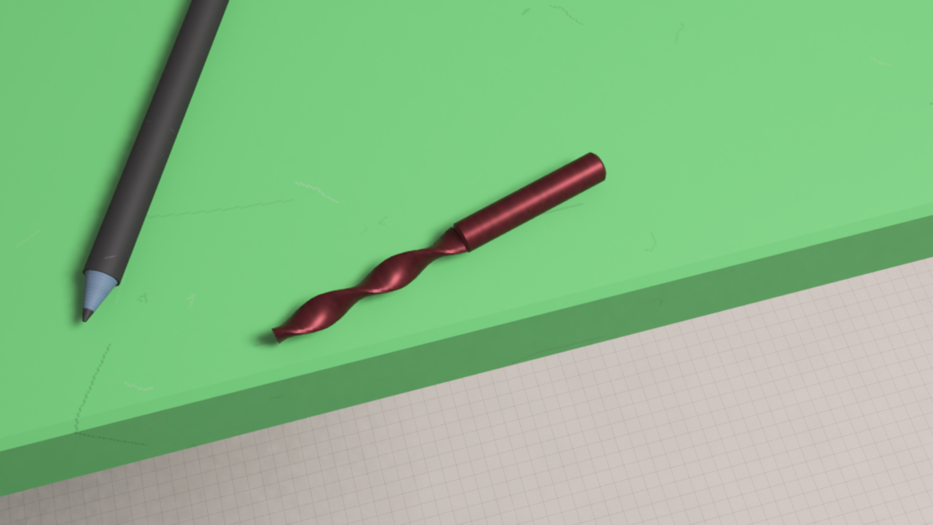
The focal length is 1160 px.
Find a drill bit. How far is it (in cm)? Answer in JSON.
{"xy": [450, 243], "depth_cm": 24.2}
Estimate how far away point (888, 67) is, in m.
0.265
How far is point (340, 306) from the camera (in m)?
0.238
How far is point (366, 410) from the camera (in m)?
1.061
